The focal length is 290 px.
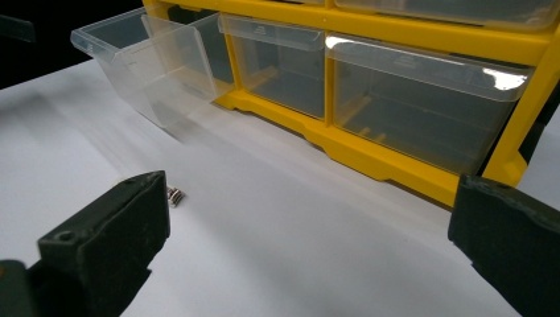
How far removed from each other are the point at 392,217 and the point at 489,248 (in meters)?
0.130

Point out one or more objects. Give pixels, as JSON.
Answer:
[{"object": "clear drawer", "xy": [148, 62]}]

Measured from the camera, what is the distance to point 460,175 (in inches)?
7.67

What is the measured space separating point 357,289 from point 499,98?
5.09 inches

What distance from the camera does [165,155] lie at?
288mm

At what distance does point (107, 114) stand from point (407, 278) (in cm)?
37.9

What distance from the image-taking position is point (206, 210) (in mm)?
227

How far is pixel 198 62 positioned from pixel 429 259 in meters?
0.254

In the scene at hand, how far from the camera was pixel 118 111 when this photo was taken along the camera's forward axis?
1.205 feet

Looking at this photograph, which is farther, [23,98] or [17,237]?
[23,98]

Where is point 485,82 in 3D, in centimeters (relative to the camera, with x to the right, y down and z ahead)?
(10.7, -3.9, 14.8)

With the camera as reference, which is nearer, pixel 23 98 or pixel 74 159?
pixel 74 159

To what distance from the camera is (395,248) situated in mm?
184

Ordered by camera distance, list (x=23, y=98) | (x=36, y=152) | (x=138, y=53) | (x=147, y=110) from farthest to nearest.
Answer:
(x=23, y=98) → (x=36, y=152) → (x=147, y=110) → (x=138, y=53)

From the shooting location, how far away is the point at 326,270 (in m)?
0.179

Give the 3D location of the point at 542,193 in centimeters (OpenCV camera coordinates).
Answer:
(18.7, 2.5, 20.3)

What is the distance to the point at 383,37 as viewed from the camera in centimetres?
17.4

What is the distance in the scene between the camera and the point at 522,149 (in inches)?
6.61
